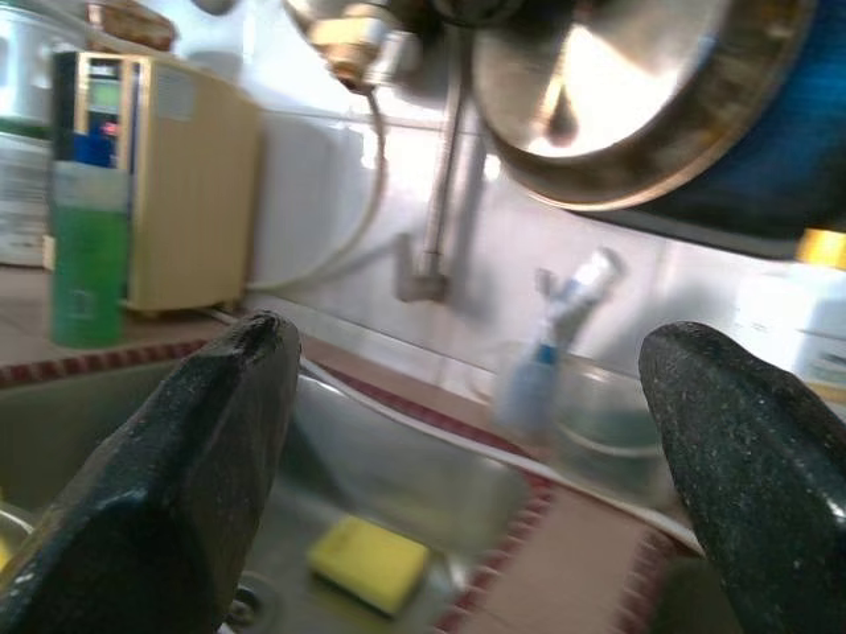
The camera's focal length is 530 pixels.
### How long is the yellow sponge near <374, 562> at its longest point? A rough figure will do.
0.10 metres.

### What's the minimum gripper opening that fits around the yellow sponge near <374, 562>? A rough figure will do.
0.07 metres.

### I want to know how far the yellow sponge near <374, 562> is from the camera. A rough figure will do.
0.49 metres.

